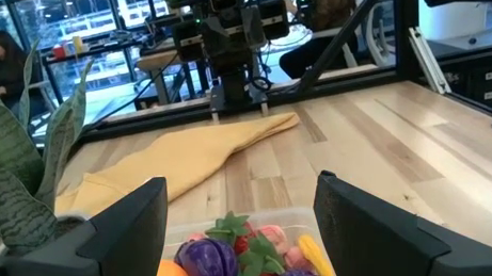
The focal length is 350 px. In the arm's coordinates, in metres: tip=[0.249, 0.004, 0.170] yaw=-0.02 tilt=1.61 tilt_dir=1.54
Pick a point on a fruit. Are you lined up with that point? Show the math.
Fruit: pixel (206, 258)
Where the gripper would land if it went straight down: below the image
Offset right in the image ≈ -0.031 m
Offset up in the image ≈ 0.102 m
Image right, in the arm's axes = (cos(yaw), sin(yaw)) = (cos(-0.02), sin(-0.02)) = (1.000, -0.020)
Image up, in the arm's axes = (-sin(yaw), cos(yaw)) = (0.020, 1.000)
Move = offset right * image right + offset up * image up = -0.031 * (1.000, -0.020) + 0.102 * (0.020, 1.000) = (-0.029, 0.103) m
New position = tip + move = (0.249, 0.004) + (-0.029, 0.103) = (0.220, 0.107) m
Distance to move = sqrt((-0.029)^2 + 0.103^2) = 0.107 m
Lined up (within 0.02 m)? 0.107 >= 0.02, so no
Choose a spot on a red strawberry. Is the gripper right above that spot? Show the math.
Red strawberry: pixel (241, 240)
Where the gripper would land if it went straight down: below the image
Offset right in the image ≈ -0.005 m
Offset up in the image ≈ 0.143 m
Image right, in the arm's axes = (cos(yaw), sin(yaw)) = (cos(-0.02), sin(-0.02)) = (1.000, -0.020)
Image up, in the arm's axes = (-sin(yaw), cos(yaw)) = (0.020, 1.000)
Move = offset right * image right + offset up * image up = -0.005 * (1.000, -0.020) + 0.143 * (0.020, 1.000) = (-0.002, 0.143) m
New position = tip + move = (0.249, 0.004) + (-0.002, 0.143) = (0.247, 0.147) m
Distance to move = sqrt((-0.002)^2 + 0.143^2) = 0.143 m
Lined up (within 0.02 m)? 0.143 >= 0.02, so no
